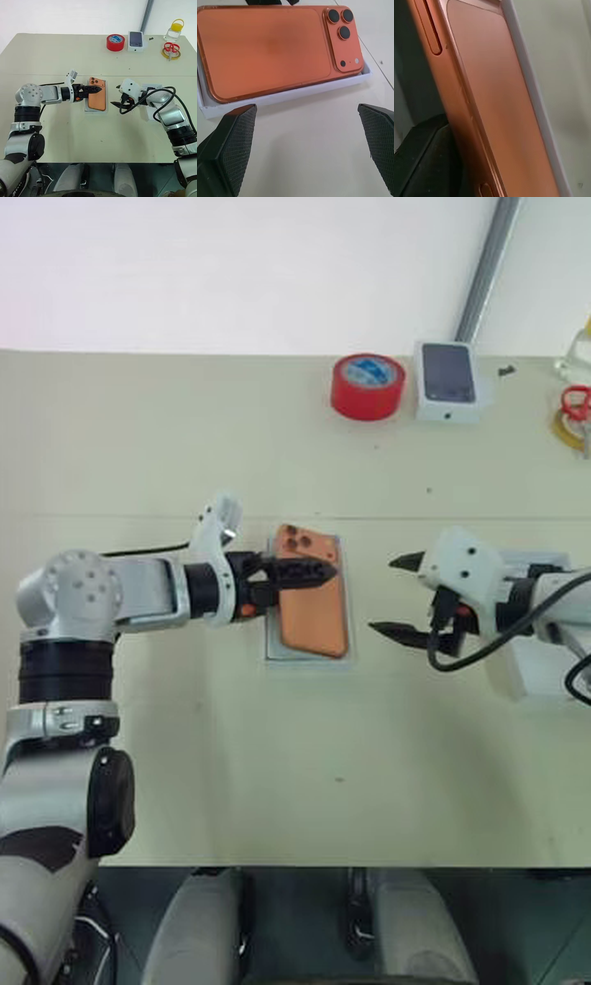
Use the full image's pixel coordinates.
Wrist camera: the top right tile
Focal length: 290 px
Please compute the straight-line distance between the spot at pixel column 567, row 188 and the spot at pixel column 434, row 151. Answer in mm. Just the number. 123
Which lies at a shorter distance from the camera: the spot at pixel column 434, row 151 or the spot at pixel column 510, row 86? spot at pixel column 434, row 151
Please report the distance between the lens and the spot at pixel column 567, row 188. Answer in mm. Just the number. 173
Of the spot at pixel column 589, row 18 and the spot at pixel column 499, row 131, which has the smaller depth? spot at pixel column 499, row 131
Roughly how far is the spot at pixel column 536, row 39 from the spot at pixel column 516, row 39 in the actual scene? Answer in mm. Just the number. 38
